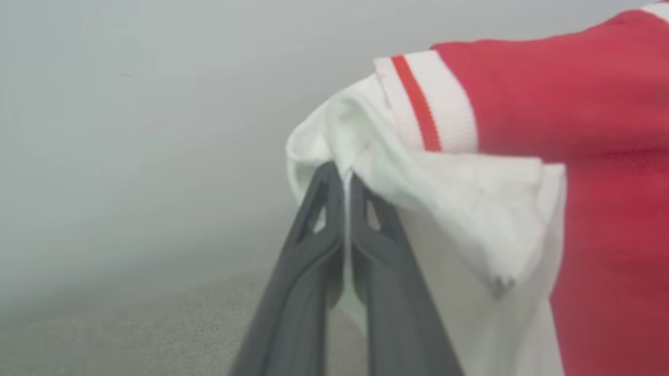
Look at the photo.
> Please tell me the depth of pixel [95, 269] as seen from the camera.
The camera is 54.8 centimeters from pixel [95, 269].
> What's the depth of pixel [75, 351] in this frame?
Around 36.2 centimeters.
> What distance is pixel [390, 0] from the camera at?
43.0 centimeters.
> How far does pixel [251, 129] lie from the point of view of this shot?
About 49.7 centimeters.
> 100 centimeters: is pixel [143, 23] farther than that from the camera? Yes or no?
no
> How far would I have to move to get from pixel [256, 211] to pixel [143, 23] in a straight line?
That's roughly 26.0 centimeters.
